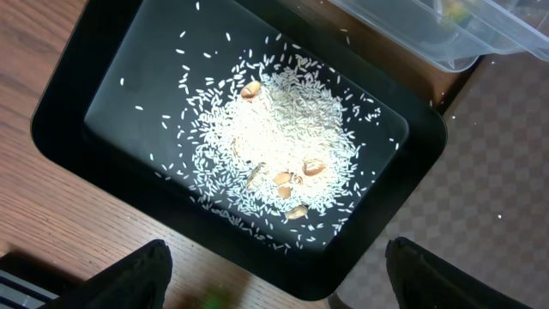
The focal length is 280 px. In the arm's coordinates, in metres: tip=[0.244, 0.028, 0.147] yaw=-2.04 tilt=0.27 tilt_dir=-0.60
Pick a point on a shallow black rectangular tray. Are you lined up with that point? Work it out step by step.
Shallow black rectangular tray: pixel (92, 146)
Where the gripper would land: (269, 161)
Offset right in the picture ≈ -0.155 m
Offset up in the picture ≈ 0.012 m
Picture right, in the arm's axes = (cos(yaw), sin(yaw)) = (cos(-2.04), sin(-2.04)) = (-0.452, -0.892)
Picture up, in the arm's axes = (-sin(yaw), cos(yaw)) = (0.892, -0.452)
Move = offset right × picture right + offset up × picture up = -0.155 × (-0.452, -0.892) + 0.012 × (0.892, -0.452) = (0.081, 0.133) m
Target = tip + move = (0.244, 0.028) + (0.081, 0.133) = (0.325, 0.161) m
Length of the move = √(0.081² + 0.133²) = 0.156 m
Lined up (within 0.02 m)? 0.156 ≥ 0.02, so no
